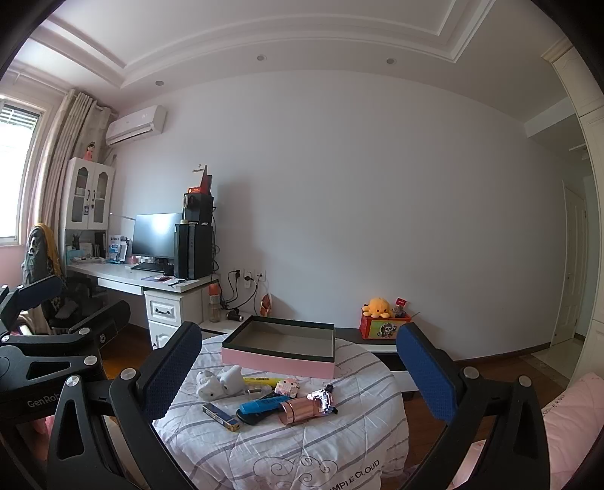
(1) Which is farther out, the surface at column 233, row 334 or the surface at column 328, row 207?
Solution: the surface at column 328, row 207
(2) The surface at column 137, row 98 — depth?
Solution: ~1.66 meters
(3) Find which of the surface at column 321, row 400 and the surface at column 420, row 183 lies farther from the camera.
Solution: the surface at column 420, row 183
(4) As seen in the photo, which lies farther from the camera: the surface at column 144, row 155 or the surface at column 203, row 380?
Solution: the surface at column 144, row 155
